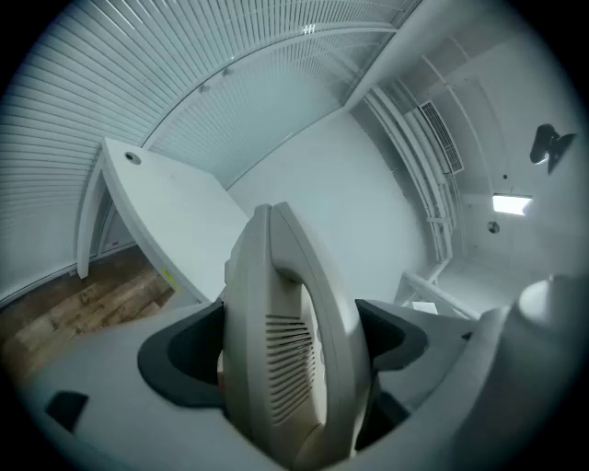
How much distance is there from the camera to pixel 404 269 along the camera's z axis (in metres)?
2.094

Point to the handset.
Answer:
(289,340)

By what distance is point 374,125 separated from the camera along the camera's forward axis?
1.500 metres

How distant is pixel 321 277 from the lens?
3.07 inches

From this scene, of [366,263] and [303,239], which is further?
[366,263]

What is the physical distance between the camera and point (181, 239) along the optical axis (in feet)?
1.022

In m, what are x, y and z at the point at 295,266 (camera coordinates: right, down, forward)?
(0.001, 0.019, 0.085)

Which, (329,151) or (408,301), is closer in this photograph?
(329,151)

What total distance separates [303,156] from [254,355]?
166.5 cm

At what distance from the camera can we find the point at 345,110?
4.479 ft

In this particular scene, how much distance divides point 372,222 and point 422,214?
1.212 metres

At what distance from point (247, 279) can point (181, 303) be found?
0.339 m

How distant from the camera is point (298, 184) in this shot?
1493 millimetres

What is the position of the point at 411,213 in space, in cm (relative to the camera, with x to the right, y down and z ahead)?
(192.4, -35.4, 187.9)

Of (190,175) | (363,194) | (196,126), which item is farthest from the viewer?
(363,194)

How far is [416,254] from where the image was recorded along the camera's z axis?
6.831 ft

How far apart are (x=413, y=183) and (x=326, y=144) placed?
5.344ft

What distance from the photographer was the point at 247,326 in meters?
0.072
